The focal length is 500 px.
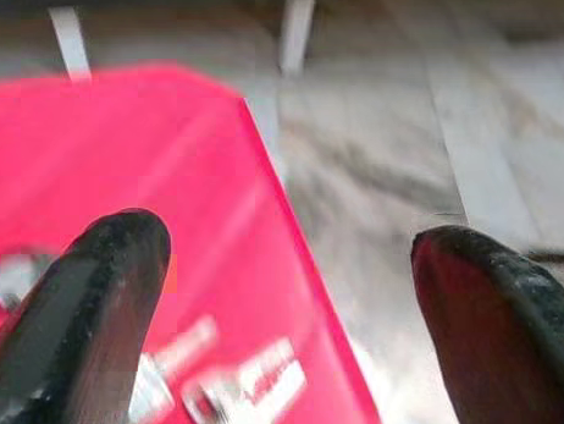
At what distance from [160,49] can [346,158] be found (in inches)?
16.57

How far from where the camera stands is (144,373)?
174 mm

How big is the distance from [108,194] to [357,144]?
2.288ft

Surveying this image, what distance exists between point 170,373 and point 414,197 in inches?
27.94

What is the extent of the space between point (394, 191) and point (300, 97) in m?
0.255

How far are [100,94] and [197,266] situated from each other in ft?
0.393

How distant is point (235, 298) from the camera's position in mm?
203

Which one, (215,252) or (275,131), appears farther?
(275,131)

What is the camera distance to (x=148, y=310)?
9.0 centimetres

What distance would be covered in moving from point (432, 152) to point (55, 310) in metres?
0.893

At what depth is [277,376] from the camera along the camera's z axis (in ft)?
0.605

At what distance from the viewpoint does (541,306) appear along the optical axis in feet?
0.217

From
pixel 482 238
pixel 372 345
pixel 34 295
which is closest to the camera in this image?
pixel 34 295

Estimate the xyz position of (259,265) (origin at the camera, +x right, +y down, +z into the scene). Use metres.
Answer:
(-0.011, 0.024, 0.215)

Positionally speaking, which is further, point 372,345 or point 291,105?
point 291,105

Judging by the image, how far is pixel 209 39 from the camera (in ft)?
3.222

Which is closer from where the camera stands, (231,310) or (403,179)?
(231,310)

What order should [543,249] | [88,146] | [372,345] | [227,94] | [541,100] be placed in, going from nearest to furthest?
[88,146], [227,94], [372,345], [543,249], [541,100]

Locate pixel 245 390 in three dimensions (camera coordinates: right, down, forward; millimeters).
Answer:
(-14, 66, 179)

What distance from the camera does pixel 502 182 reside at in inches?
34.69

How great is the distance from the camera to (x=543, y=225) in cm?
84.3

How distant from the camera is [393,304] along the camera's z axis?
0.714m

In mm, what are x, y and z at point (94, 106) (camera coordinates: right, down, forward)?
(-101, -56, 257)
